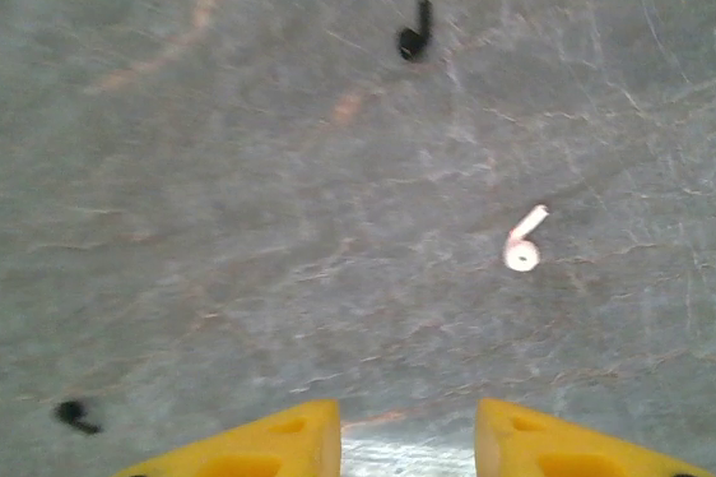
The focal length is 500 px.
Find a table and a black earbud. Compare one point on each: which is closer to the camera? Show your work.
Table: at (224, 200), depth ≈ 29.6 cm
Black earbud: at (414, 33), depth ≈ 25.2 cm
Depths: 25.2 < 29.6
Closer: black earbud
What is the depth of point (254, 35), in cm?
28.7
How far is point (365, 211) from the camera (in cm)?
27.0
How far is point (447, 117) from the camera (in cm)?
25.5
